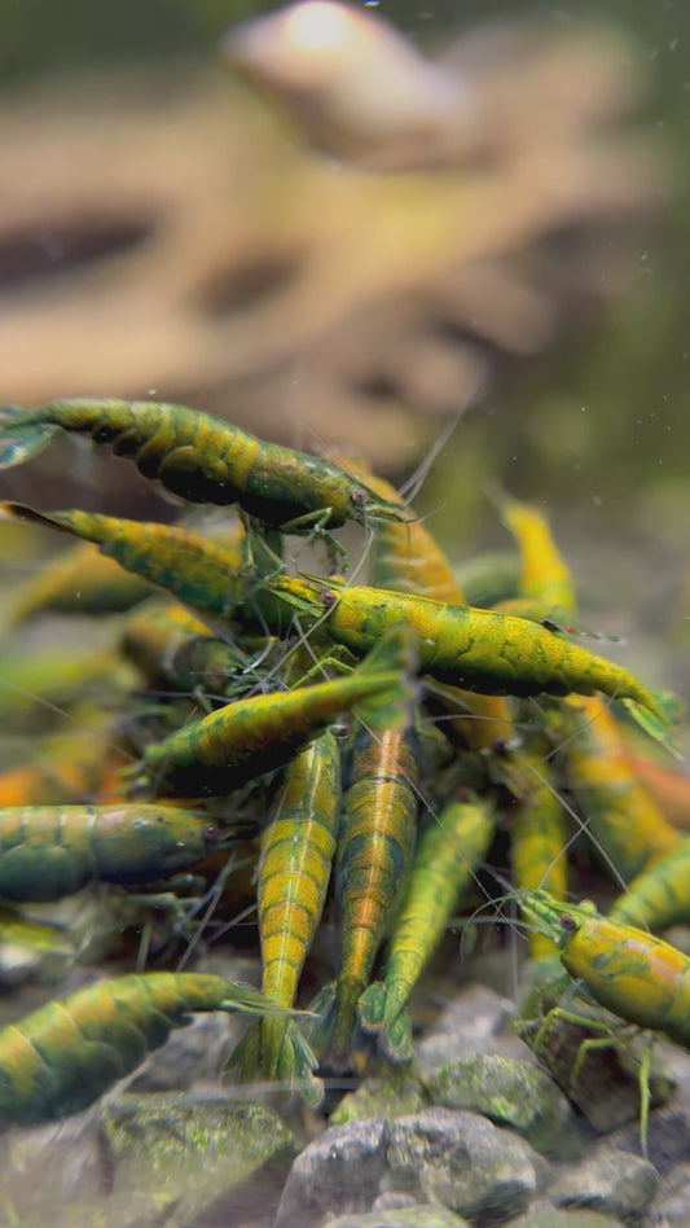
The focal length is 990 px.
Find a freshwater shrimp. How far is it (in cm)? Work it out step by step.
Position in the image: (477, 647)
Edge pixels: (271, 584), (659, 705)
Size in the image = sqrt((659 - 271)**2 + (705 - 584)**2) = 406 px
Actual size ~ 2.5 cm
Depth = focal length * actual size / size in the image = 990 * 2.5 / 406 = 6.1 cm
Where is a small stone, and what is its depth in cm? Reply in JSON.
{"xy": [508, 1097], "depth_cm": 5.1}
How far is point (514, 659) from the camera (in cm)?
6.1
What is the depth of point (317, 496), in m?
0.067
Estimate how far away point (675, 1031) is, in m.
0.053
